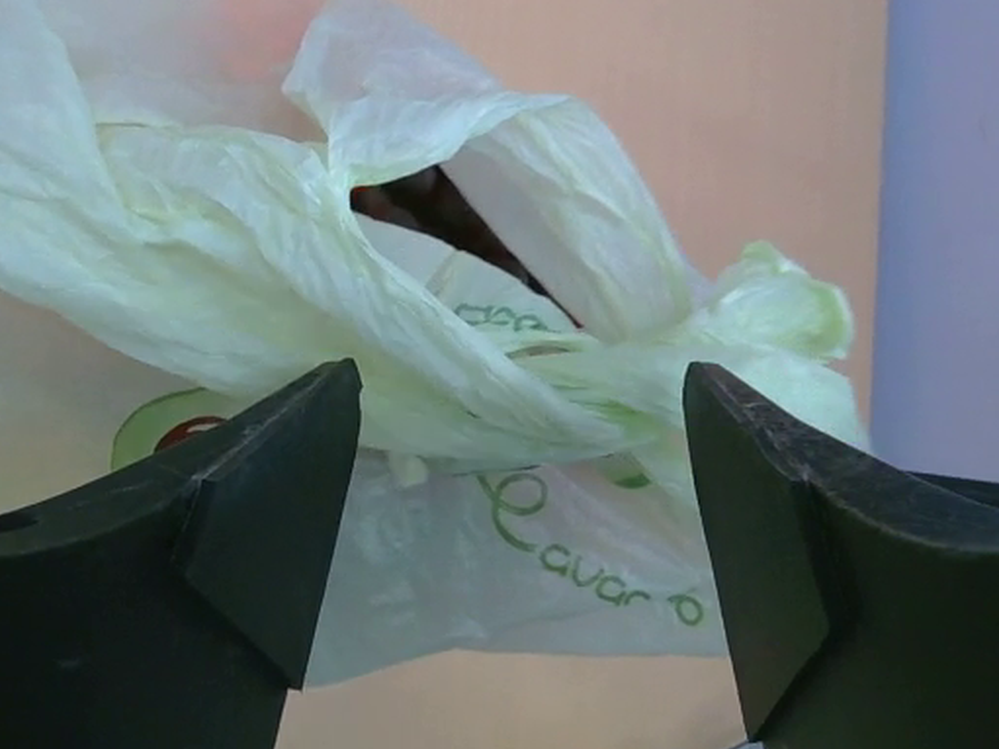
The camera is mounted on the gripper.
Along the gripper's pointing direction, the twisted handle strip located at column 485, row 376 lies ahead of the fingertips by 12 millimetres.
